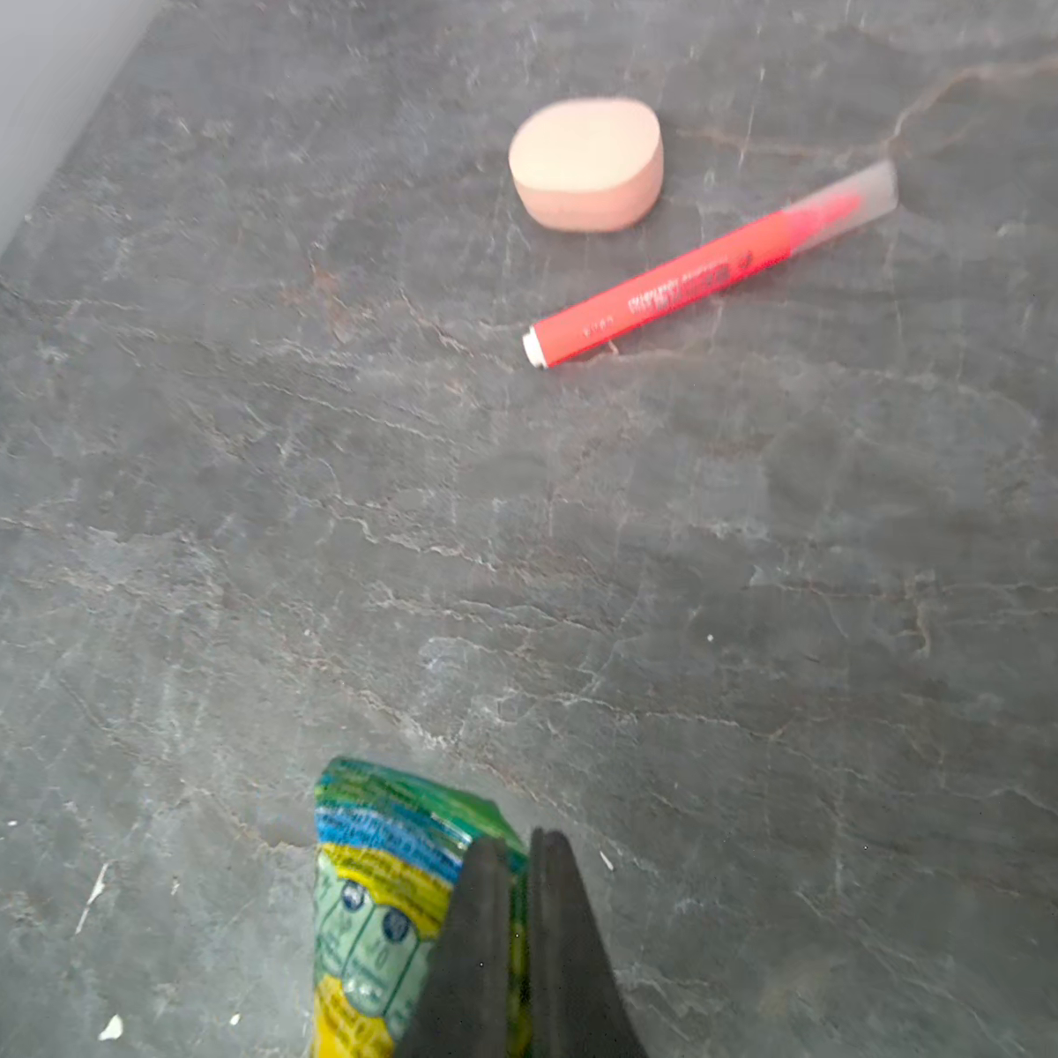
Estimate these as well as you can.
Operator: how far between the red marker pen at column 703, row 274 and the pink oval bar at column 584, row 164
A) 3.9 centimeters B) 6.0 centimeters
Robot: B) 6.0 centimeters
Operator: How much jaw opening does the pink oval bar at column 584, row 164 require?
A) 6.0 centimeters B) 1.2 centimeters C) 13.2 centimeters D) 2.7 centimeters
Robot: A) 6.0 centimeters
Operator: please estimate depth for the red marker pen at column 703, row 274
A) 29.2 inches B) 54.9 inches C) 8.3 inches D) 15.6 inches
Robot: C) 8.3 inches
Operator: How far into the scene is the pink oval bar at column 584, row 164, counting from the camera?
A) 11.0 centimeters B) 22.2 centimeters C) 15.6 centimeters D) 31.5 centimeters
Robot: B) 22.2 centimeters
